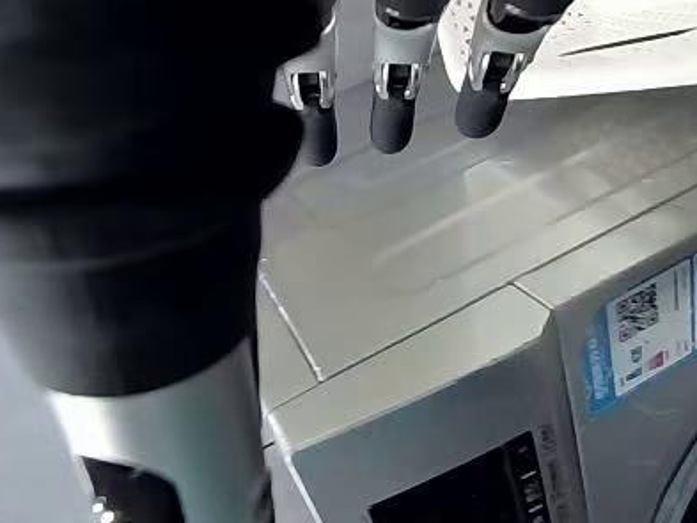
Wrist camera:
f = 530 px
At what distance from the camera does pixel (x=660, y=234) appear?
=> 0.290 meters.
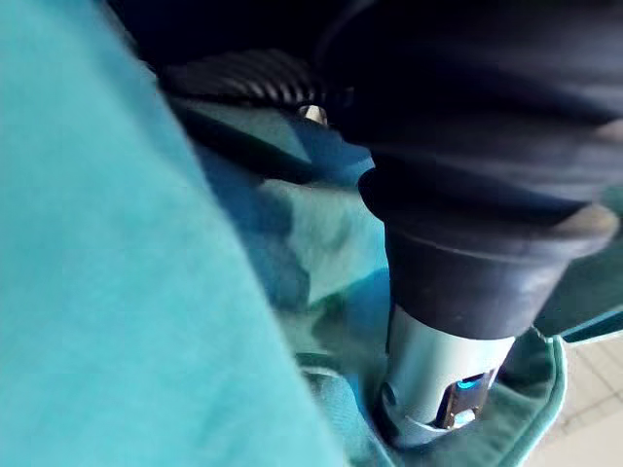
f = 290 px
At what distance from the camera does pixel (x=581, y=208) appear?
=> 0.070 meters.
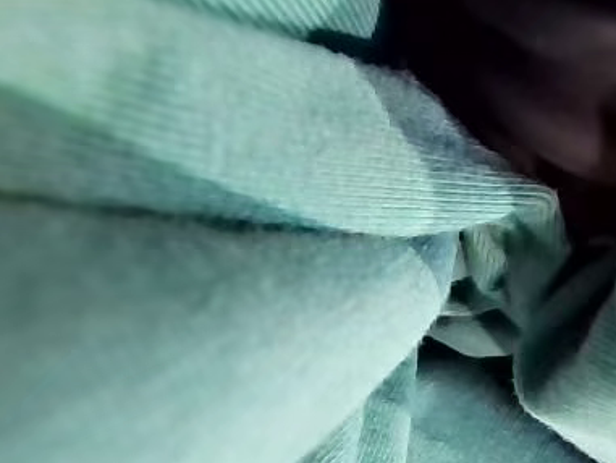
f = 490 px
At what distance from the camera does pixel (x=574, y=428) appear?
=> 0.066 meters.
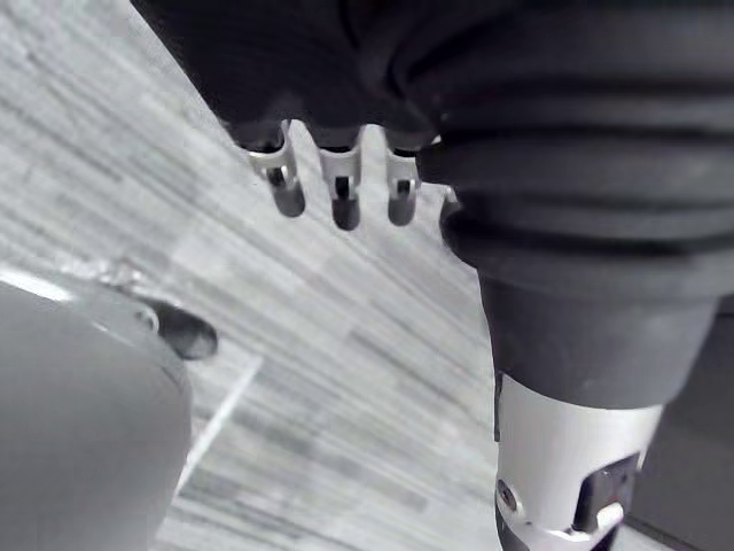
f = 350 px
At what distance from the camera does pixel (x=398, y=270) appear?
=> 0.686 meters.
